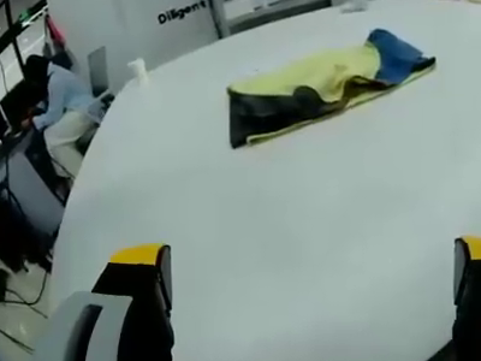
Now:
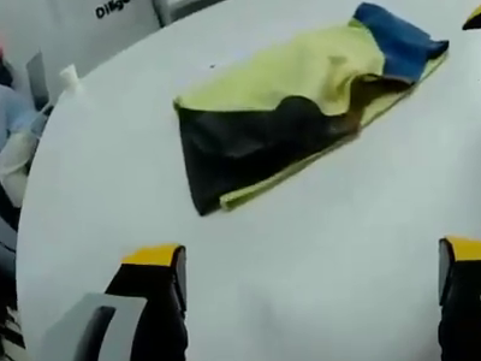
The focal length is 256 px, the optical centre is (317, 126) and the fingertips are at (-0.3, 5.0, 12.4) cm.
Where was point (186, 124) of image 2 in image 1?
[234, 101]
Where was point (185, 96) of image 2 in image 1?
[236, 85]
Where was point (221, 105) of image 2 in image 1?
[259, 91]
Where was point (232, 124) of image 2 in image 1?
[264, 101]
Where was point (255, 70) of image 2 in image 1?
[286, 72]
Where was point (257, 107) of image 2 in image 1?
[282, 93]
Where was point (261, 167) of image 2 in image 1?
[275, 124]
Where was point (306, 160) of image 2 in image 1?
[303, 123]
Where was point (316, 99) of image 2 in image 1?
[319, 90]
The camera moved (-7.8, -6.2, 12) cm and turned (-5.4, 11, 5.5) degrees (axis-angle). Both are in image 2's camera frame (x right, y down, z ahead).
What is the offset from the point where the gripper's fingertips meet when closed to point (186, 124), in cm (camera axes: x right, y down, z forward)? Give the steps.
Match in image 1: (234, 101)
Lens distortion: large, but it has little effect on this depth
Corrected for the turn = (234, 101) rotated by (5.4, -11, -5.5) degrees = (170, 84)
Shift in y = 84 − 124 = -40 px
Pixels from centre = 84 − 126 = -42 px
Depth = (focal length × move down − pixels from centre × move ahead) ÷ shift = (256 × (-6.2) − (-42) × 12) ÷ (-40) = (-1587.2 − (-504)) ÷ (-40) = -1083.2 ÷ (-40) = 27.1 cm
Right of the camera ≈ -15.2 cm
Down from the camera ≈ -0.3 cm
From the fingertips = (right, down, depth) − fingertips = (-15.2, -0.3, 27.1) − (-0.3, 5.0, 12.4) = (-14.9, -5.3, 14.7) cm
Between the fingers? no
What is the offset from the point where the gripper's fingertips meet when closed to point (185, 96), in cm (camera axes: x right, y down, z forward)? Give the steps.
Match in image 1: (236, 85)
Lens distortion: large, but it has little effect on this depth
Corrected for the turn = (236, 85) rotated by (5.4, -11, -5.5) degrees = (170, 66)
Shift in y = 66 − 96 = -30 px
Pixels from centre = 66 − 126 = -60 px
Depth = (focal length × move down − pixels from centre × move ahead) ÷ shift = (256 × (-6.2) − (-60) × 12) ÷ (-30) = (-1587.2 − (-720)) ÷ (-30) = -867.2 ÷ (-30) = 28.9 cm
Right of the camera ≈ -16.5 cm
Down from the camera ≈ -3.8 cm
From the fingertips = (right, down, depth) − fingertips = (-16.5, -3.8, 28.9) − (-0.3, 5.0, 12.4) = (-16.2, -8.8, 16.5) cm
Between the fingers? no
